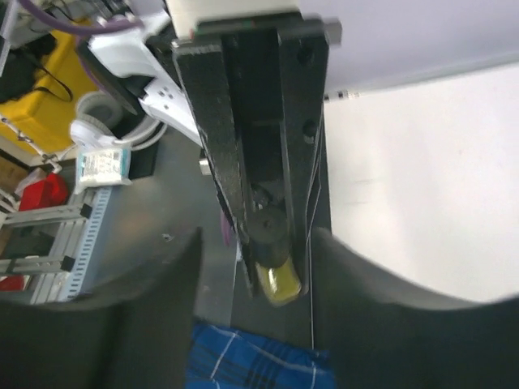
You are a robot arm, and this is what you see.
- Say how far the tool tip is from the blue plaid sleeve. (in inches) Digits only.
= 14
